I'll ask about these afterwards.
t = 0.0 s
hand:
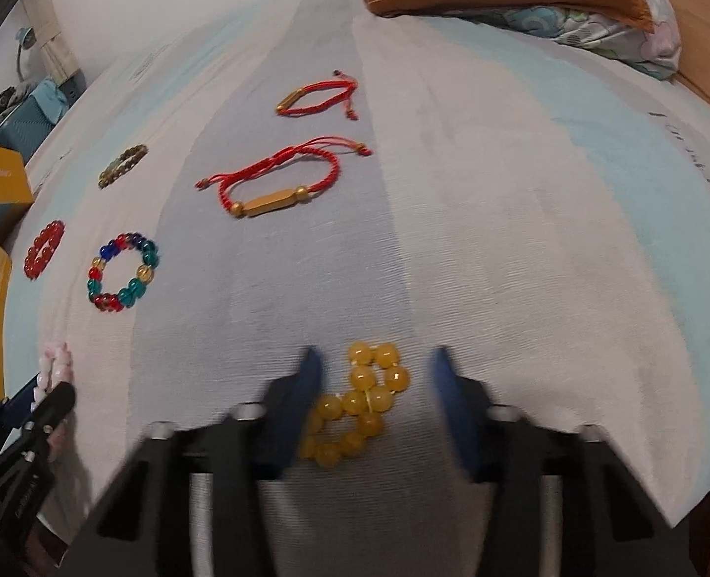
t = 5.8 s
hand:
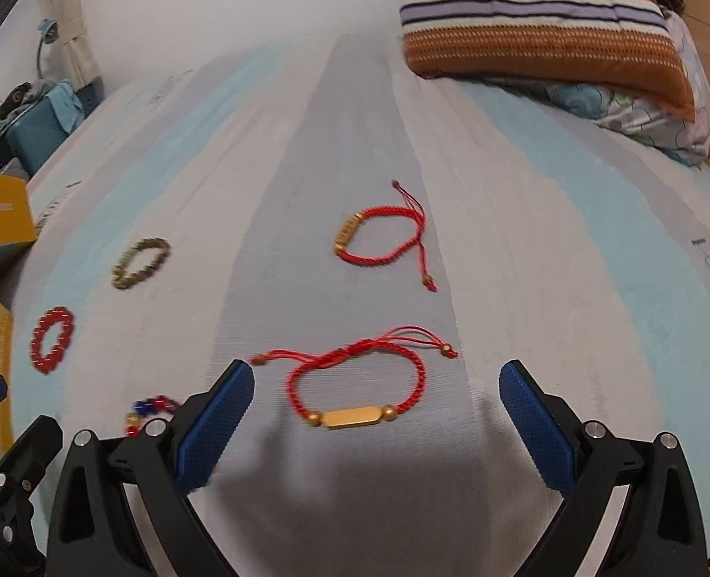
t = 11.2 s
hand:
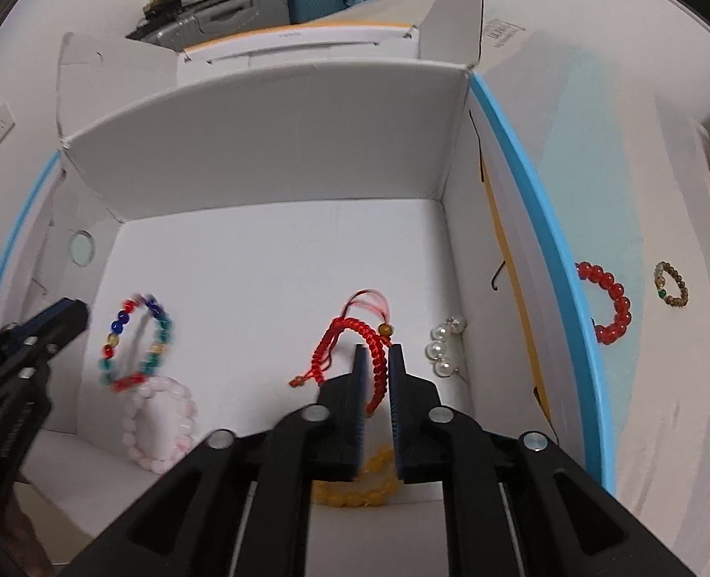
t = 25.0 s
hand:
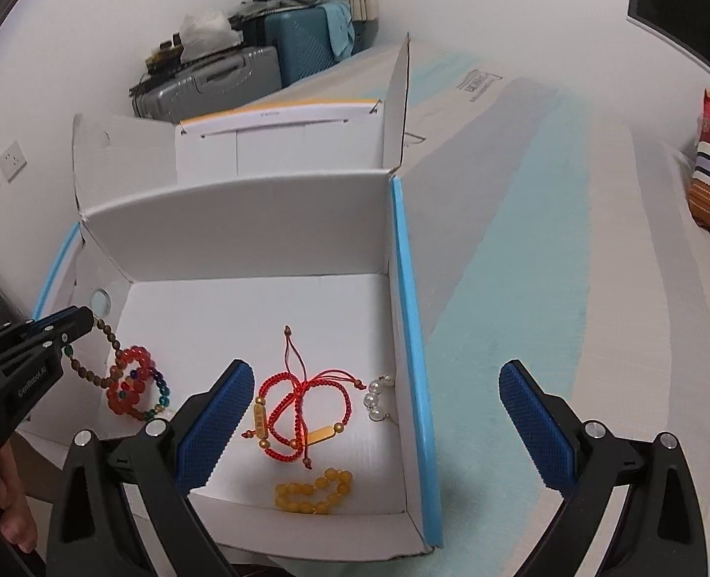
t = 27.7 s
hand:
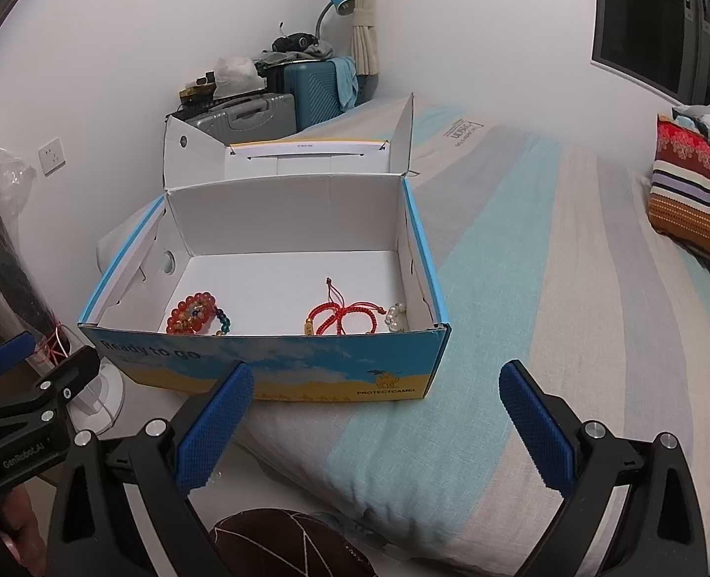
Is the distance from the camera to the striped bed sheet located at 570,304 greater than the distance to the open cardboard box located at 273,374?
yes
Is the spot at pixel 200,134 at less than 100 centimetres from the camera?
yes
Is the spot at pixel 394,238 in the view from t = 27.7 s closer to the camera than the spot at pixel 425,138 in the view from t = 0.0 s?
no
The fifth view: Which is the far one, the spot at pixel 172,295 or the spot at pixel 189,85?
the spot at pixel 189,85
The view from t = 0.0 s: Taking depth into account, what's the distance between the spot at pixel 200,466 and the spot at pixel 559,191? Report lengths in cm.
20.4 centimetres
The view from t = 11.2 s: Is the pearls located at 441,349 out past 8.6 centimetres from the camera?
yes
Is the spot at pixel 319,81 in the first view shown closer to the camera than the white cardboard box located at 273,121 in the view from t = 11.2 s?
no
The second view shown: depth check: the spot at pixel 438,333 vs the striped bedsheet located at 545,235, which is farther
the striped bedsheet located at 545,235
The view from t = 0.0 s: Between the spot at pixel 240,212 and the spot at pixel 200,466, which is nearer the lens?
the spot at pixel 200,466
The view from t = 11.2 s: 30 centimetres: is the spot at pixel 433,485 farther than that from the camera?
no
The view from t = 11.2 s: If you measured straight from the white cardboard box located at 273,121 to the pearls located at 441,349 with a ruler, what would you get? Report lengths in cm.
18.2 centimetres
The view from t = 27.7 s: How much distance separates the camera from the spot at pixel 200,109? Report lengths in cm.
77.8 centimetres
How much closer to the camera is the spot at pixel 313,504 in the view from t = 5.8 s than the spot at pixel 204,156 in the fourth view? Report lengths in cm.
29.1 centimetres
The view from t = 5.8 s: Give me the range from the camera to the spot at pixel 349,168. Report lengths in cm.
28.5 centimetres
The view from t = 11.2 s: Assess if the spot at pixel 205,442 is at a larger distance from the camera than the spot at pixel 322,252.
no
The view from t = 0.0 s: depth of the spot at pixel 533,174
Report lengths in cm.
14.8 centimetres
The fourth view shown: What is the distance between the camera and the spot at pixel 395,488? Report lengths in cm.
19.1 centimetres
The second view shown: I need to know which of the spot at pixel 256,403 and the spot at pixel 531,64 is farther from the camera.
the spot at pixel 531,64
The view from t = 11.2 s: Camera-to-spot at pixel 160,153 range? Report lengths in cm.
18.5 centimetres
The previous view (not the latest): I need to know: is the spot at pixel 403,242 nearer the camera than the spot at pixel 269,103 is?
yes
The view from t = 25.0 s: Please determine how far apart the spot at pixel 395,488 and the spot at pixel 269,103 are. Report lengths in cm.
80.9 centimetres
